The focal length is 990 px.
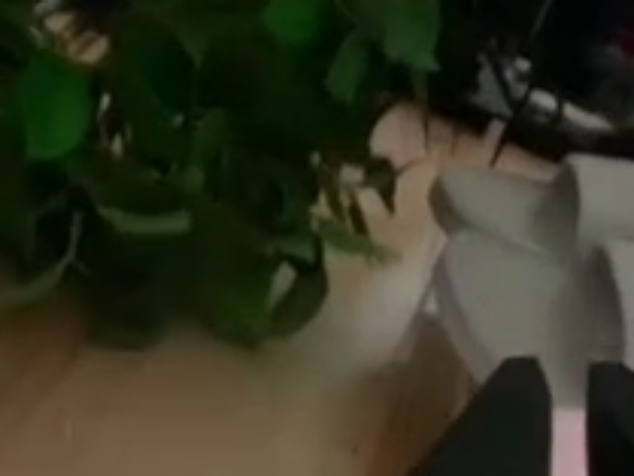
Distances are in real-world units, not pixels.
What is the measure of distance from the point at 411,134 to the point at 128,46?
0.366 meters

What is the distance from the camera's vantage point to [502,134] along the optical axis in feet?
2.428

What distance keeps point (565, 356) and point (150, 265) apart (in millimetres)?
148

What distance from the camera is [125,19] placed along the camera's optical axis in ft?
1.060

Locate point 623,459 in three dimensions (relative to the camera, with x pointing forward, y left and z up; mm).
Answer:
(83, -27, -20)

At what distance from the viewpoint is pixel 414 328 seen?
44.4 centimetres

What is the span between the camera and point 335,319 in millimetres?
434

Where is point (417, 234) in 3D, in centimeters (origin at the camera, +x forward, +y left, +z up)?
(53.8, -5.6, 0.2)

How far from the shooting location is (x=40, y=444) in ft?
1.035

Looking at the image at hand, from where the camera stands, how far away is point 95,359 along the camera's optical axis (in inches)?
14.12

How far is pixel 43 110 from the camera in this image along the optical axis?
1.037ft

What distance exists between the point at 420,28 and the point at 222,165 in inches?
3.58

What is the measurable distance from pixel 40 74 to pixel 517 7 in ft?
1.591

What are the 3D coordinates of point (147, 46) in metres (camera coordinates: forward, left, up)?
(0.326, 0.052, 0.061)

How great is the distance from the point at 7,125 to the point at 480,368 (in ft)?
0.550

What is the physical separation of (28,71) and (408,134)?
14.95 inches

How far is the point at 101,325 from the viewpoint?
37.2 cm

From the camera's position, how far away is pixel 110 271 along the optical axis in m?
0.358
